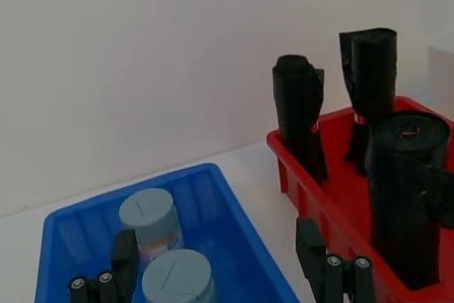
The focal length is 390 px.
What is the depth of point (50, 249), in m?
0.331
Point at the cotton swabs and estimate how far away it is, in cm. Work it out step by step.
Pixel: (177, 284)
Edges: (144, 295), (213, 277)
Apparent size = sqrt((213 - 144)^2 + (295 - 277)^2) = 71 px
Actual size ≈ 4.7 cm
Distance from the camera = focal length * actual size / apparent size = 390 * 4.7 / 71 = 25.8 cm
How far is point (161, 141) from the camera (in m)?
0.518
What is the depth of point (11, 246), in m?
0.447
